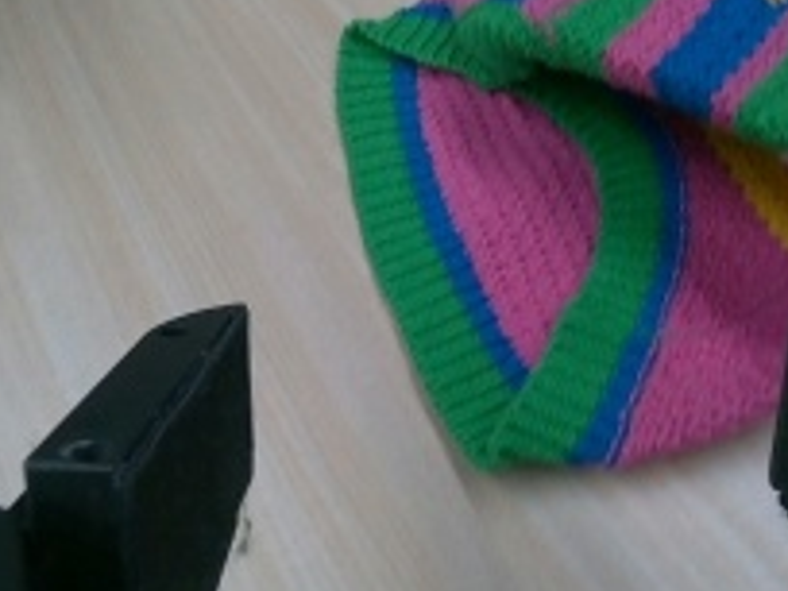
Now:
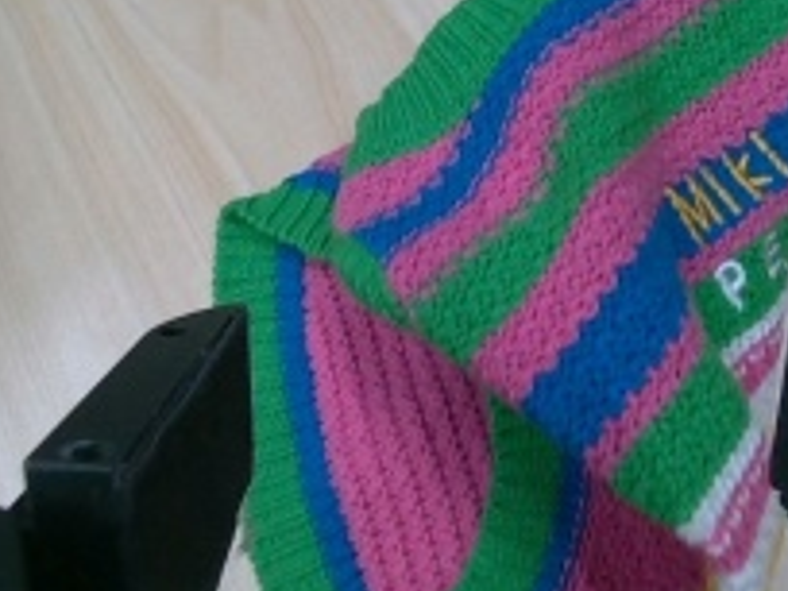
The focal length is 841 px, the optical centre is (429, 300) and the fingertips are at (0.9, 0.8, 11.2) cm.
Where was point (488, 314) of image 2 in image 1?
[614, 22]
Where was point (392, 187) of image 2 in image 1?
out of view
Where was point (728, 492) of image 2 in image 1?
out of view
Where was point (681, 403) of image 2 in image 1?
[785, 68]
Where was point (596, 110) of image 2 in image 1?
out of view
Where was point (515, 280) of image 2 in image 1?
[634, 1]
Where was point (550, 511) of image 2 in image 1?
[657, 236]
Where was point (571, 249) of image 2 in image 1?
out of view
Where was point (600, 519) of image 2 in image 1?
[701, 243]
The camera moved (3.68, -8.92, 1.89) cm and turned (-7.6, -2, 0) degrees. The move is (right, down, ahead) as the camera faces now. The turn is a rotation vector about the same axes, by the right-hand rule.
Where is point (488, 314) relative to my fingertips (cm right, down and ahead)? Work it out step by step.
Match in image 1: (614, 22)
Lens distortion: small
Without the rotation = (614, 22) rotated by (7.6, 2, 0) degrees = (656, -111)
Parallax in y = -111 - 314 = -425 px
Pixels from centre = -111 - 300 = -411 px
Depth = (focal length * move down - pixels from centre * move ahead) / parallax = (841 * (-8.92) - (-411) * 1.89) / (-425) = (-7501.72 - (-776.79)) / (-425) = -6724.93 / (-425) = 15.8 cm
Right of the camera = (x - centre x) * depth / focal length = (488 - 429) * 15.8 / 841 = 1.1 cm
Down from the camera = (y - centre y) * depth / focal length = (314 - 300) * 15.8 / 841 = 0.3 cm
From the fingertips = (right, down, depth) - fingertips = (1.1, 0.3, 15.8) - (0.9, 0.8, 11.2) = (0.2, -0.5, 4.6) cm
Would the fingertips close on that exact spot? no
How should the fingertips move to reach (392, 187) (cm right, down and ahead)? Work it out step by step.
Match in image 1: out of view, so can't triangulate
Depth by eye: about 19.1 cm
Right of the camera = (x - centre x) * depth / focal length = (392 - 429) * 19.1 / 841 = -0.8 cm
Down from the camera = (y - centre y) * depth / focal length = (187 - 300) * 19.1 / 841 = -2.6 cm
From the fingertips = (right, down, depth) - fingertips = (-0.8, -2.6, 19.1) - (0.9, 0.8, 11.2) = (-1.7, -3.4, 7.9) cm
Would the fingertips close on that exact spot? no
